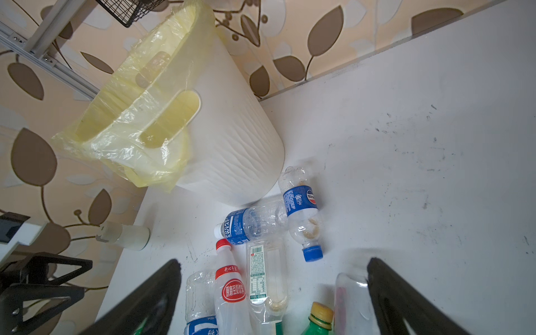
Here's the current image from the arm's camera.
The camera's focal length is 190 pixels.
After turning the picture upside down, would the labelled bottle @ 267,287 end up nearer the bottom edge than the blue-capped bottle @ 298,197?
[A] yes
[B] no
[B] no
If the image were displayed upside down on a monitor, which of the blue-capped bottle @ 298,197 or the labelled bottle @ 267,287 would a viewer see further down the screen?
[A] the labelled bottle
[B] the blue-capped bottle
[B] the blue-capped bottle
